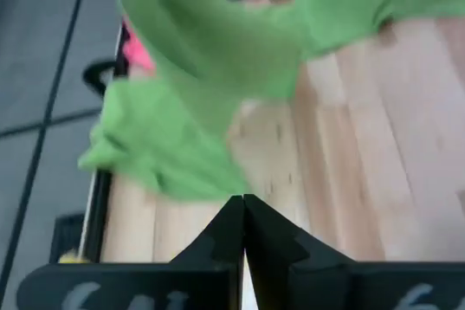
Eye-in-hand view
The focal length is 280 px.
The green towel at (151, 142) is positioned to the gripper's left.
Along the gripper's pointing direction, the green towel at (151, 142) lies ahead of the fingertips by 14.3 inches.
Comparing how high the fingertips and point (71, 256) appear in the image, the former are higher.
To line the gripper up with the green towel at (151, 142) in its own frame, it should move 4.7 inches left and 3.2 inches down.
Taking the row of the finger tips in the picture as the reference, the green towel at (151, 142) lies above it.
